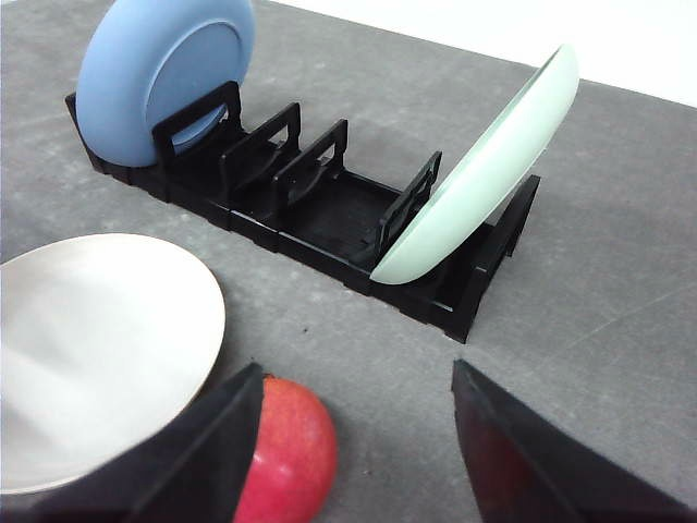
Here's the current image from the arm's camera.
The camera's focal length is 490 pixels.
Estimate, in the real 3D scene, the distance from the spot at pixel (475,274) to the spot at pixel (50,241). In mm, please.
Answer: 357 mm
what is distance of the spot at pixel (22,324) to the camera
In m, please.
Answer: 0.363 m
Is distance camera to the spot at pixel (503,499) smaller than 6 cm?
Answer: no
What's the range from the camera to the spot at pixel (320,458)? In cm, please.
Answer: 24.8 cm
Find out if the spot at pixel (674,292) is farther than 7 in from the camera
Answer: yes
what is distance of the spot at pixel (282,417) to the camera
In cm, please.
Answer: 24.7 cm
